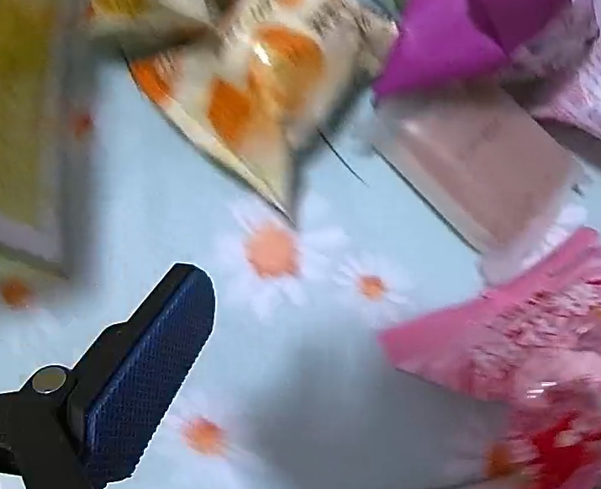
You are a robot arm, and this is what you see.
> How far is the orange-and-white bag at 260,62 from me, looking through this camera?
22.2 centimeters
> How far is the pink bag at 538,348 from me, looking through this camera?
20.6 centimeters
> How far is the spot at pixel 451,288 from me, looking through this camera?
24.3 centimeters
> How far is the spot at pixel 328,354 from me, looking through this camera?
24.6 centimeters
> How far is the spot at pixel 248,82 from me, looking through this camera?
22.7 centimeters
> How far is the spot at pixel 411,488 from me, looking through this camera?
23.1 centimeters
